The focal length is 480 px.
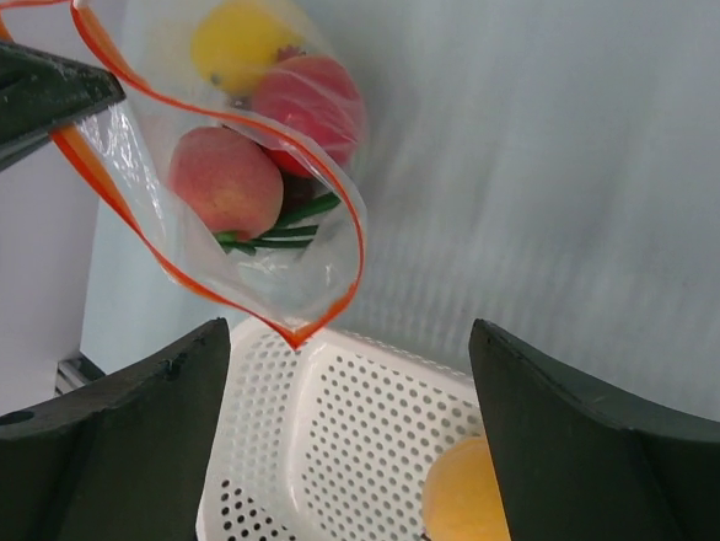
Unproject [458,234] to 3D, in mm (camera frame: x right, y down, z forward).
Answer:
(70, -25, 340)

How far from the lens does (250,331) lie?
0.345 metres

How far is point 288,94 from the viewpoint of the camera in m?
0.296

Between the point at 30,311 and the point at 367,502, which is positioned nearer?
the point at 367,502

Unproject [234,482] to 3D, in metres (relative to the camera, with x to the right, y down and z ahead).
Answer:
(-0.105, 0.177, 0.396)

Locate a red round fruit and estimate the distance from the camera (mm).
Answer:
[311,101], 297 mm

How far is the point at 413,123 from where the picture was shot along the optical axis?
360mm

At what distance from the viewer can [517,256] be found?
317mm

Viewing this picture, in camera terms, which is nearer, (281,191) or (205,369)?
(205,369)

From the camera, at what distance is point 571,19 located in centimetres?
29.8

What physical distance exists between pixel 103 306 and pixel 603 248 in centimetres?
59.5

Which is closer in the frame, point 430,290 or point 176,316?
point 430,290

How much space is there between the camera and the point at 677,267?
26.7cm

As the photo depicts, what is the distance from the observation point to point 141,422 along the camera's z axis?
0.088m

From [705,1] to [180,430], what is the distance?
0.327m

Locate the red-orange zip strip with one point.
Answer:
[336, 187]

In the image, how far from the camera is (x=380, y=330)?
14.90 inches
